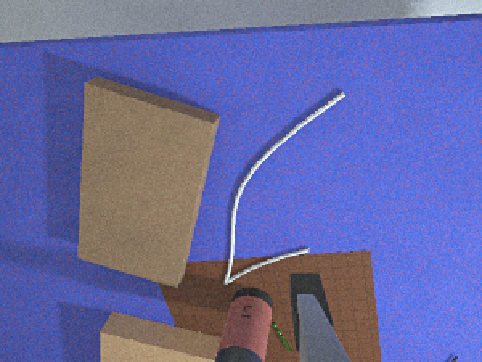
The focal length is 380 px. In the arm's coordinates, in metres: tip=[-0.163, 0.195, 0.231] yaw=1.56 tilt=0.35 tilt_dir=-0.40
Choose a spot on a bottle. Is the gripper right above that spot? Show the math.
Bottle: at (241, 353)
Going straight down, the gripper lands at: (266, 61)
Gap right in the image ~ -0.016 m
Gap up in the image ~ -0.305 m
Image right, in the arm's axes = (cos(yaw), sin(yaw)) = (cos(1.56), sin(1.56)) = (0.011, 1.000)
Image up, in the arm's axes = (-sin(yaw), cos(yaw)) = (-1.000, 0.011)
Move = gap right * image right + gap up * image up = -0.016 * (0.011, 1.000) + (-0.305) * (-1.000, 0.011) = (0.305, -0.019) m
Goal = tip + move = (-0.163, 0.195) + (0.305, -0.019) = (0.142, 0.176) m
Distance to move = sqrt(0.305**2 + (-0.019)**2) = 0.306 m
Lined up (within 0.02 m)? 0.306 >= 0.02, so no
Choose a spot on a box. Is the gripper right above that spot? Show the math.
Box: at (142, 179)
Going straight down, the gripper lands at: (266, 61)
Gap right in the image ~ -0.138 m
Gap up in the image ~ -0.129 m
Image right, in the arm's axes = (cos(yaw), sin(yaw)) = (cos(1.56), sin(1.56)) = (0.011, 1.000)
Image up, in the arm's axes = (-sin(yaw), cos(yaw)) = (-1.000, 0.011)
Move = gap right * image right + gap up * image up = -0.138 * (0.011, 1.000) + (-0.129) * (-1.000, 0.011) = (0.127, -0.139) m
Goal = tip + move = (-0.163, 0.195) + (0.127, -0.139) = (-0.036, 0.056) m
Distance to move = sqrt(0.127**2 + (-0.139)**2) = 0.188 m
Lined up (within 0.02 m)? 0.188 >= 0.02, so no
